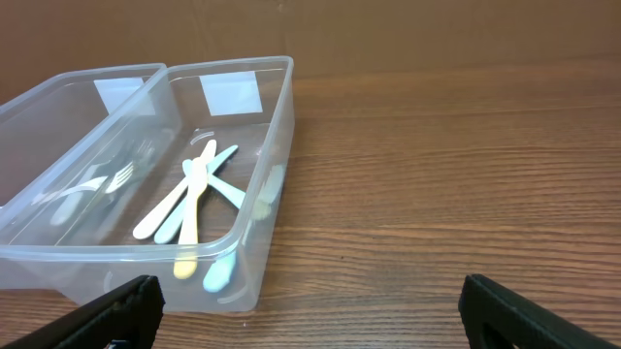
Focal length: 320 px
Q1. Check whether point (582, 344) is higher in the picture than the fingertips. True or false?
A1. false

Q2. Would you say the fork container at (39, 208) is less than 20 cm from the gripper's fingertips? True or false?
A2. false

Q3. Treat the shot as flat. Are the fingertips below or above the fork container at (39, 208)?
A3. below

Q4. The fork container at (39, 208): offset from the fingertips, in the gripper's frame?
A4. left: 20.5 cm, down: 5.2 cm, forward: 13.1 cm

